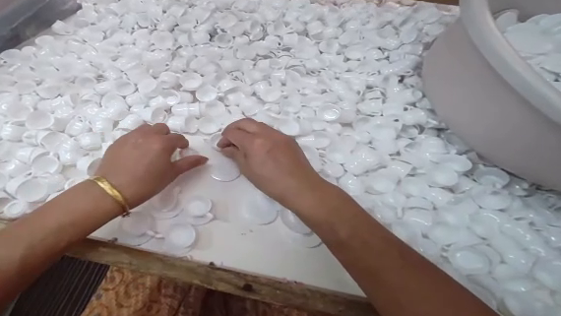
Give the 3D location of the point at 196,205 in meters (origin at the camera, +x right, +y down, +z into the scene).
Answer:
(-0.092, 0.068, 0.349)

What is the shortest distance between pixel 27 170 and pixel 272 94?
1.107 feet

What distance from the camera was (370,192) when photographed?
0.407m

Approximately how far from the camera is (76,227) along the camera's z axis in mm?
224

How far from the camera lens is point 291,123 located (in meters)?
0.402

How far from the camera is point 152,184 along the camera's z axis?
27.1 centimetres

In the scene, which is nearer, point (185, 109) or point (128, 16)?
point (185, 109)

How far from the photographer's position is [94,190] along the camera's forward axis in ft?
0.793

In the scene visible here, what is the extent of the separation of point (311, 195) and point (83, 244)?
0.731 ft

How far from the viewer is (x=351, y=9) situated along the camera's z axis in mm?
515

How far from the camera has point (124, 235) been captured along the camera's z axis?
1.043 feet

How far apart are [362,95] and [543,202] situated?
24.3 centimetres

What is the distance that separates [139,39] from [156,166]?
319 millimetres

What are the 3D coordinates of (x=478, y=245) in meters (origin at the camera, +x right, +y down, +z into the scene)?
(0.193, 0.111, 0.414)

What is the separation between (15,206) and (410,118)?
0.485m

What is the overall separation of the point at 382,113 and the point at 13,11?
0.570 m

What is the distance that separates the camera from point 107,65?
0.389 metres

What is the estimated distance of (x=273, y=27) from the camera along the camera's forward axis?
1.547 feet

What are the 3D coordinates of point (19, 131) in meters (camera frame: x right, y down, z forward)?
(-0.315, -0.034, 0.318)
